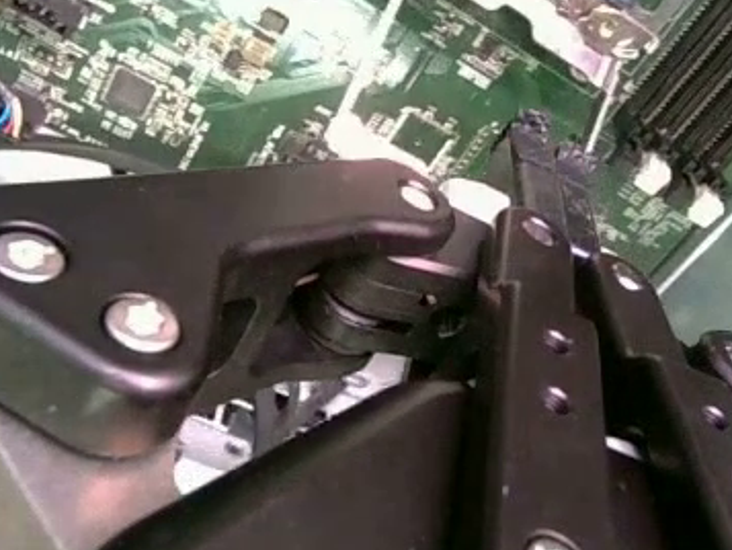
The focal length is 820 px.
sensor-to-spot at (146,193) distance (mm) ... 89
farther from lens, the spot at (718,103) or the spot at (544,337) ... spot at (718,103)
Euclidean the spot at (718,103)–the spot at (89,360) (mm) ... 198
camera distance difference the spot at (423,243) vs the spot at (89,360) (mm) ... 41
